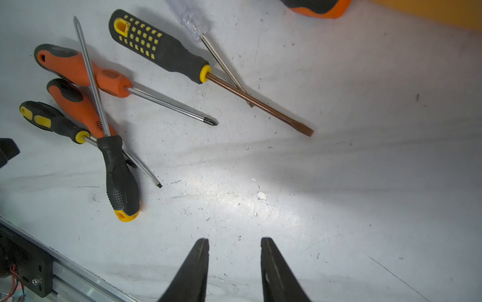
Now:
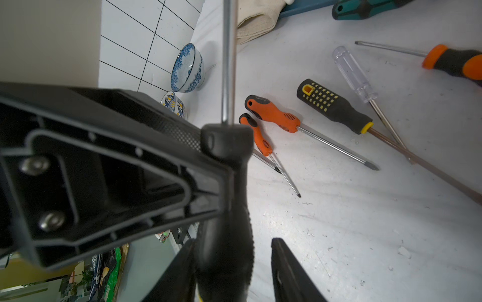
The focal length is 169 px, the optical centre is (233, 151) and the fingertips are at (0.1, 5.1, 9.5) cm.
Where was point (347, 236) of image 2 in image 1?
[218, 201]
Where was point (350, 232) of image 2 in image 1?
[220, 196]
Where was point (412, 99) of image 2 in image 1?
[239, 29]
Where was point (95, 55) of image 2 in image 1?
out of view
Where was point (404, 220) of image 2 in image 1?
[257, 166]
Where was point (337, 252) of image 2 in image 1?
[215, 220]
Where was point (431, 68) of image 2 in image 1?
out of view
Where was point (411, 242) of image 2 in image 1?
[265, 185]
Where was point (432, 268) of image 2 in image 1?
[281, 200]
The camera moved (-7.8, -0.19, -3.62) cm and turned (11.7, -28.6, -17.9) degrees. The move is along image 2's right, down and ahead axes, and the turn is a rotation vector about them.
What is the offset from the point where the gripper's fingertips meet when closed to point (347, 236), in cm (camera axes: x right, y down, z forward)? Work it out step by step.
In image 1: (218, 201)
Lens distortion: small
With the camera's turn undone = (218, 201) rotated by (-11.7, 28.6, 17.9) degrees = (284, 252)
Shift in x = 284 − 347 = -63 px
Pixels from centre = 284 − 233 = 51 px
Depth = (focal length × move right − pixels from centre × move ahead) ÷ shift = (169 × (-7.8) − 51 × (-3.62)) ÷ (-63) = (-1318.2 − (-184.62)) ÷ (-63) = -1133.58 ÷ (-63) = 18.0 cm
Right of the camera ≈ 12.1 cm
Down from the camera ≈ 8.6 cm
Offset = (right, down, depth) − fingertips = (12.1, 8.6, 18.0) − (0.1, 5.1, 9.5) = (12.0, 3.5, 8.5) cm
Between the fingers? no
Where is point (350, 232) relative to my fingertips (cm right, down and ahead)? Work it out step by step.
In image 1: (220, 196)
Lens distortion: small
With the camera's turn undone = (220, 196) rotated by (-11.7, 28.6, 17.9) degrees = (288, 248)
Shift in x = 288 − 350 = -62 px
Pixels from centre = 288 − 233 = 55 px
Depth = (focal length × move right − pixels from centre × move ahead) ÷ shift = (169 × (-7.8) − 55 × (-3.62)) ÷ (-62) = (-1318.2 − (-199.1)) ÷ (-62) = -1119.1 ÷ (-62) = 18.0 cm
Right of the camera ≈ 12.4 cm
Down from the camera ≈ 8.1 cm
Offset = (right, down, depth) − fingertips = (12.4, 8.1, 18.0) − (0.1, 5.1, 9.5) = (12.3, 3.0, 8.5) cm
Between the fingers? no
